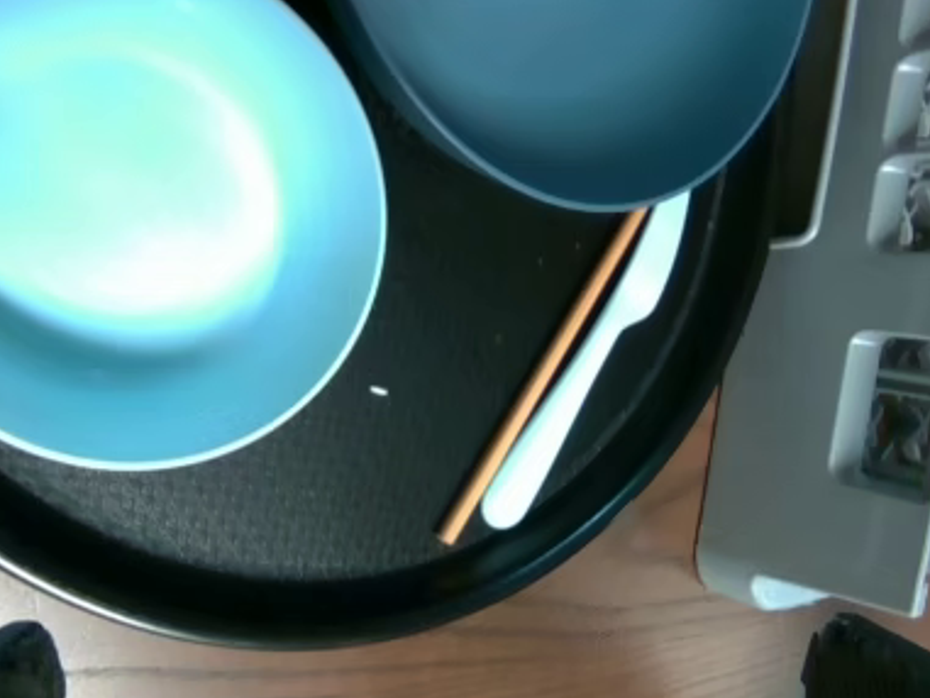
Along the direction of approach, how far does the wooden chopstick at (621,242) lie ahead of the tips in centimeters?
23.5
What is the depth gap between the gripper fingertips and the light-blue bowl at (113,191), along the approach direction only in centimeters?
14.5
Is the pointing axis of your fingers within 5 centimetres of the wooden chopstick at (621,242)?
no
Sideways adjustment for the light-blue bowl at (113,191) in centimeters?
left: 8.7
